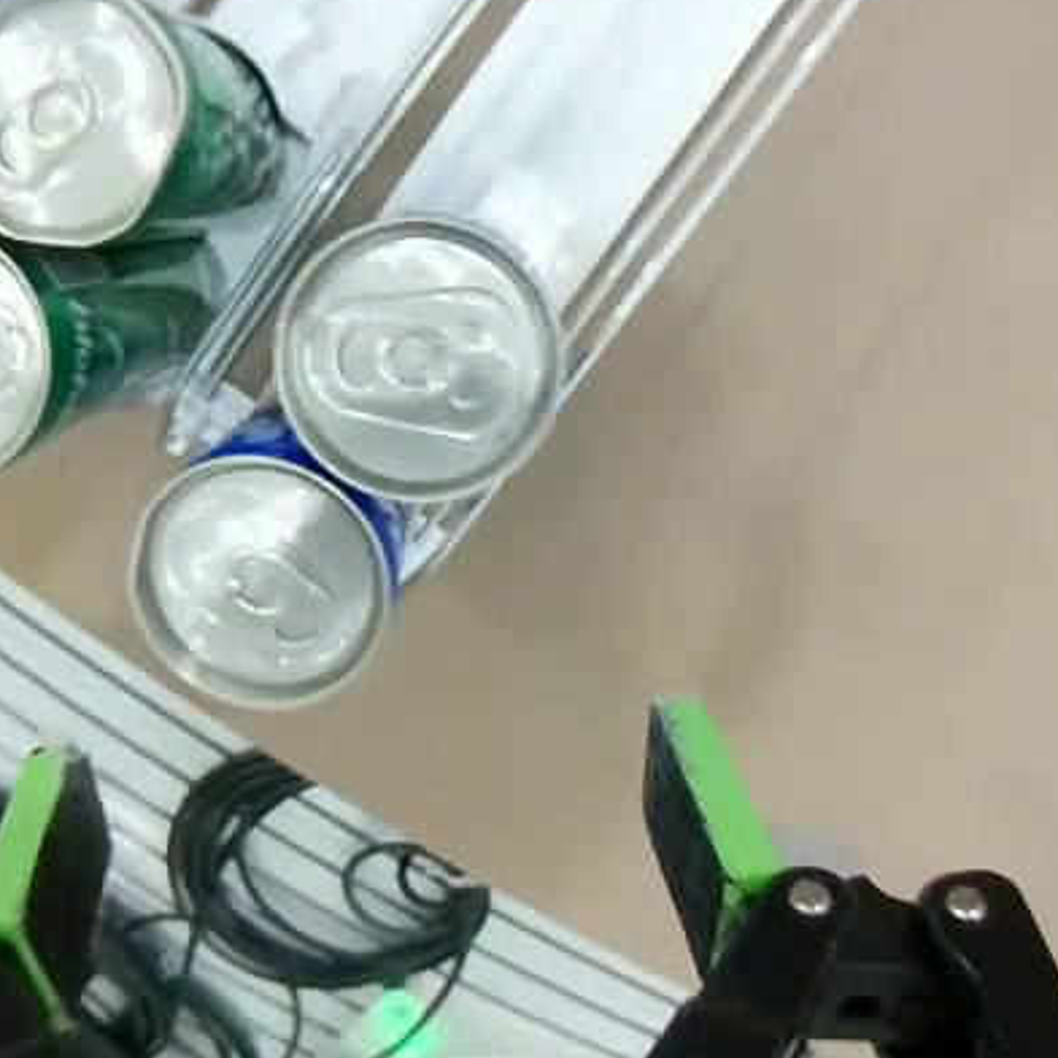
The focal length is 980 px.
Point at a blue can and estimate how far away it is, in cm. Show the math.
Pixel: (416, 357)
Opposite edges: (273, 358), (562, 358)
Span in pixels = 562 - 273 = 289 px
True span ~ 5.0 cm
Distance = focal length * true span / span in pixels = 980 * 5.0 / 289 = 17.0 cm
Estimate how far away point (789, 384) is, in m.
0.307
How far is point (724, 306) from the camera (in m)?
0.301
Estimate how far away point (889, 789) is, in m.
0.347
